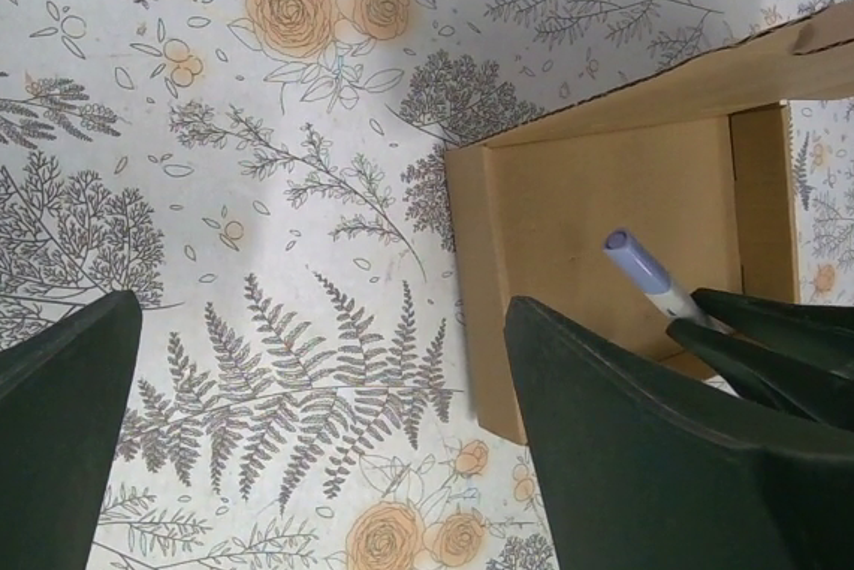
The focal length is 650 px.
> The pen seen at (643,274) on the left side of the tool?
no
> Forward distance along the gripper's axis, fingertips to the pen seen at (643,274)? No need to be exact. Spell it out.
seven centimetres
